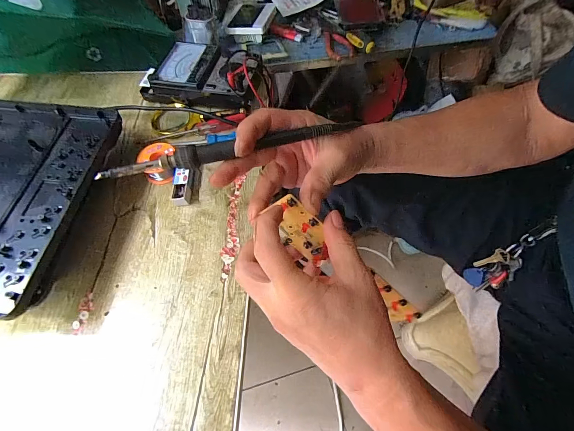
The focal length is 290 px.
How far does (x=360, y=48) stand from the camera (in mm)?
578

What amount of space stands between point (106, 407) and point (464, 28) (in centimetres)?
89.7

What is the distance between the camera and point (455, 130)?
0.337m

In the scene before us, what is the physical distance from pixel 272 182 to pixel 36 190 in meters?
0.307

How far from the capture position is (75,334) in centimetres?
33.2

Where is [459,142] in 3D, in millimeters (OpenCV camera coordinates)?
(201, -85, 343)

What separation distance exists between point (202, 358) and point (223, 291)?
0.073 meters

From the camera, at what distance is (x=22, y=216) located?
1.139 ft

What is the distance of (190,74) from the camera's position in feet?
1.584

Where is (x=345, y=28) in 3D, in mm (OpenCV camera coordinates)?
(116, -370, 583)

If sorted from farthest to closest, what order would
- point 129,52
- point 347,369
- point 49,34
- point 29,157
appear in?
1. point 129,52
2. point 49,34
3. point 29,157
4. point 347,369

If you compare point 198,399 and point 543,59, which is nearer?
point 198,399

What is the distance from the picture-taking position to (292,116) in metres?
0.264

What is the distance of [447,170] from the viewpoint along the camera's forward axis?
36.1 centimetres

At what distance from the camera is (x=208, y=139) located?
17.56 inches

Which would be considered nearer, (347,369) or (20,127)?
(347,369)

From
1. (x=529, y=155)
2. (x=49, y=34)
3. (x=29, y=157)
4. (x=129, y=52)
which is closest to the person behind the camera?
(x=529, y=155)

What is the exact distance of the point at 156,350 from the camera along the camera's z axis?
32.0 cm

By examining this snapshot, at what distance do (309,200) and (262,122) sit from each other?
0.251 feet

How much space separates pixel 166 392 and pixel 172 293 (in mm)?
102

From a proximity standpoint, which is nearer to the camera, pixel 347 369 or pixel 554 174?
pixel 347 369

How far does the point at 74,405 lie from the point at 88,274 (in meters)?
0.139

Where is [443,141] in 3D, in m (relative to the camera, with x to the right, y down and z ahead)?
(0.180, -0.086, 0.339)
